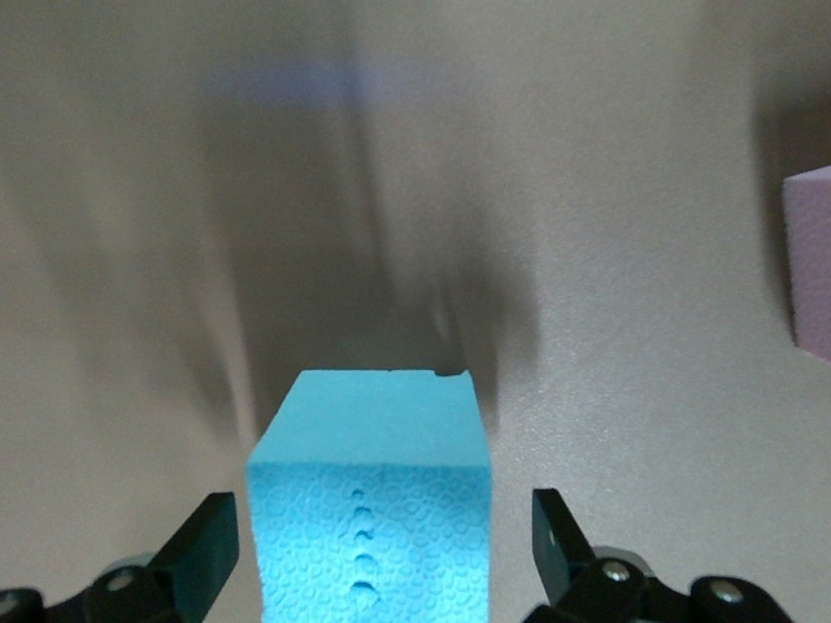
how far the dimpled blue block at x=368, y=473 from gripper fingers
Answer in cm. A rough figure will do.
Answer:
About 5 centimeters
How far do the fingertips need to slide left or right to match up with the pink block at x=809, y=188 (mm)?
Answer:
Right by 130 millimeters
